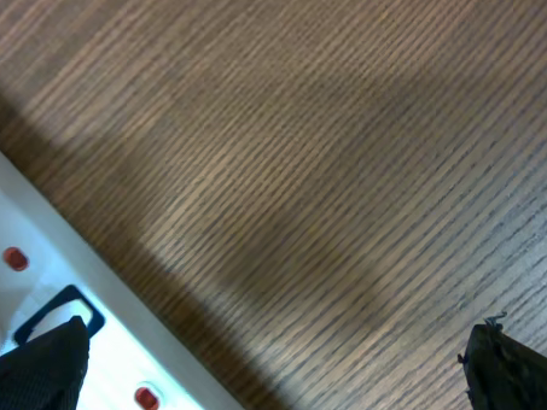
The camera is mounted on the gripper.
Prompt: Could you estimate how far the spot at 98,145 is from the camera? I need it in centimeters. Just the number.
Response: 13.0

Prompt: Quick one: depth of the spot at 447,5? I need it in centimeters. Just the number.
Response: 11.9

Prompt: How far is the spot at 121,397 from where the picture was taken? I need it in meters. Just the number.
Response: 0.108

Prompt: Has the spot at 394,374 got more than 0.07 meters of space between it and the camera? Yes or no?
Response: Yes.

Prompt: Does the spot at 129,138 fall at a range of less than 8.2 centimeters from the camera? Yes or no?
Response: No.

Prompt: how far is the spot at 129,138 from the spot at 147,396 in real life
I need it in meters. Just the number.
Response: 0.079

